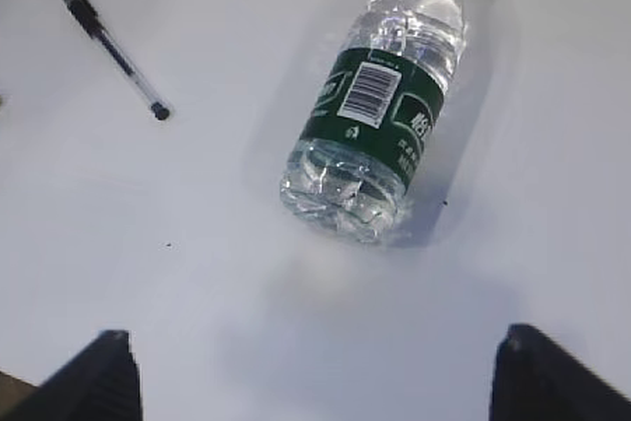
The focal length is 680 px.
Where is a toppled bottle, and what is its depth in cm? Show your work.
Pixel: (377, 90)
Edge pixels: (338, 57), (443, 101)
Apparent span = sqrt((443 - 338)**2 + (101 - 57)**2) = 114 px
Physical span ~ 5.7 cm
Depth = focal length * physical span / apparent span = 680 * 5.7 / 114 = 34.0 cm
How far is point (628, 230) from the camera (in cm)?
33.6
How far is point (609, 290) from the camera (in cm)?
32.7
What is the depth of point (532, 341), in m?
0.11
